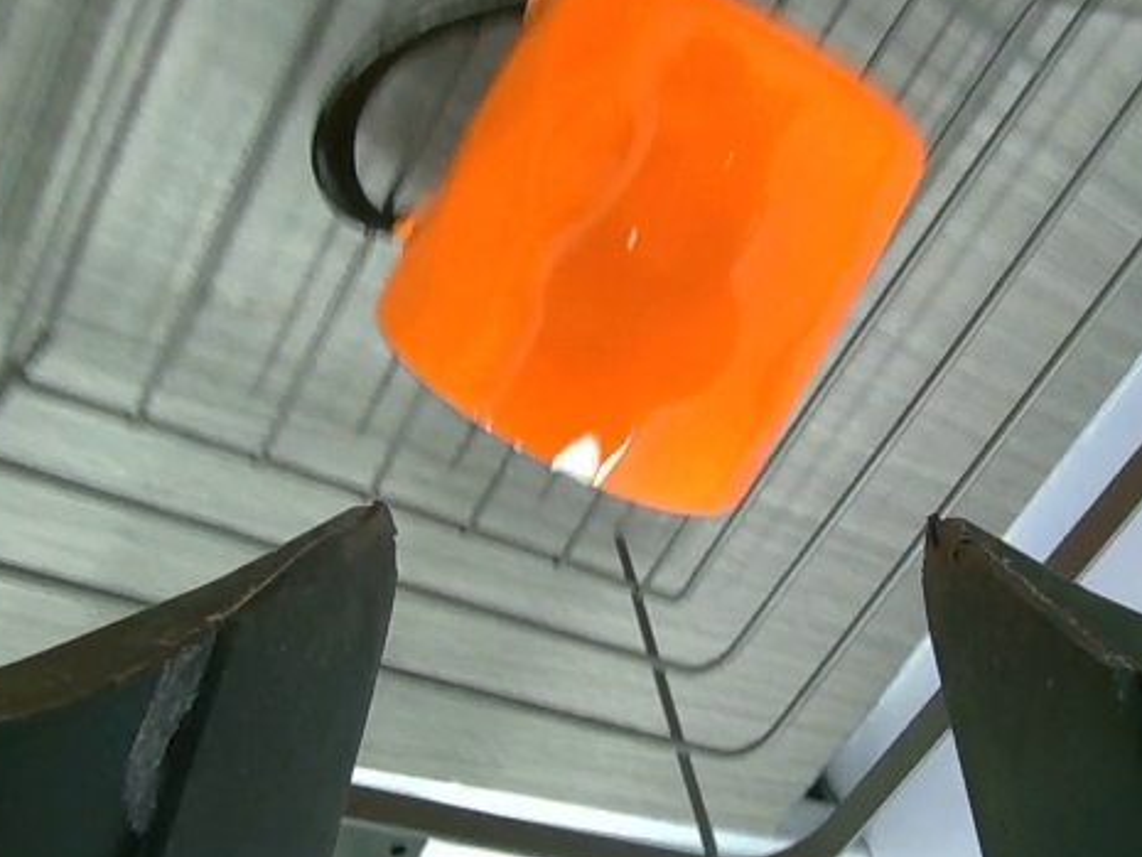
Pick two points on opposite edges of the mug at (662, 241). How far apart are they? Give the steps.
Actual size ≈ 8.1 cm
Edge pixels: (468, 129), (831, 340)
Size in the image = √((831 − 468)² + (340 − 129)²) = 420 px
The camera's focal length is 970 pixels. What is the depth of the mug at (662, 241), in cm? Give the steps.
Depth = focal length × actual size / size in the image = 970 × 8.1 / 420 = 18.7 cm
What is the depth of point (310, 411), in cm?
27.1
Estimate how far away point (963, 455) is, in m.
0.348
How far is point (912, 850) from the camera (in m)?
0.426
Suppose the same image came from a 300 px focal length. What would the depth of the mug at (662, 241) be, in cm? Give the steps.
Depth = focal length × actual size / size in the image = 300 × 8.1 / 420 = 5.8 cm
